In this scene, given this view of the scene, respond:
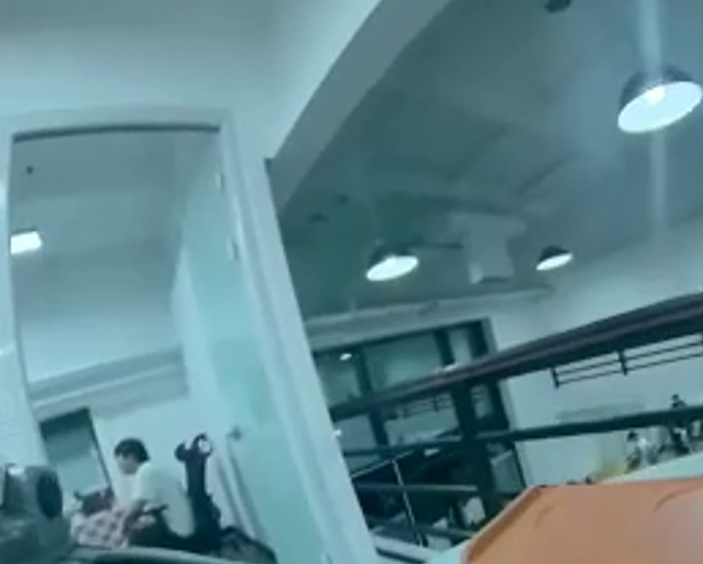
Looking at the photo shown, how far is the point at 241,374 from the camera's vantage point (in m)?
2.022

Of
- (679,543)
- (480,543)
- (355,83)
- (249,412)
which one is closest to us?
(679,543)

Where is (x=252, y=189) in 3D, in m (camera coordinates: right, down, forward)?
(-0.433, -0.405, 1.915)

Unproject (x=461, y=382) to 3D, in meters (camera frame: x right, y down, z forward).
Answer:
(0.312, 0.284, 1.141)

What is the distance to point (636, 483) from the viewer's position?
0.846ft

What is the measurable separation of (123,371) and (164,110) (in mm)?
2960

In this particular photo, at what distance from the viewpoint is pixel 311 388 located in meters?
1.696

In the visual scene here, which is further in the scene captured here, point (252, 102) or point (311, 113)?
point (252, 102)

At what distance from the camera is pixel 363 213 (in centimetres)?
491.2

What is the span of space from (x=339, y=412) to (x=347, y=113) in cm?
127.0

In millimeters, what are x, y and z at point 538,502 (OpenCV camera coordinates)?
(161, 193, 303)

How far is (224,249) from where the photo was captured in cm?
200.7

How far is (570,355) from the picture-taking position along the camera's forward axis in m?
0.820

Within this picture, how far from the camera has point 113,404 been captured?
388.0 centimetres

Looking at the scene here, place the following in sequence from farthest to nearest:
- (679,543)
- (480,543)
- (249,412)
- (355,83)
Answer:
(249,412), (355,83), (480,543), (679,543)

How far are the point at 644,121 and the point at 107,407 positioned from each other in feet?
15.850

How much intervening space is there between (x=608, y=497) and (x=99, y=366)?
450.6 cm

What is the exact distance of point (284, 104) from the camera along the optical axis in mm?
1901

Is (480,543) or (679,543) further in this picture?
(480,543)

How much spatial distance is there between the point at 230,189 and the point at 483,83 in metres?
2.392

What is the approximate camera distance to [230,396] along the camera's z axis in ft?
7.434

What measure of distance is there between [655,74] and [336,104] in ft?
5.402
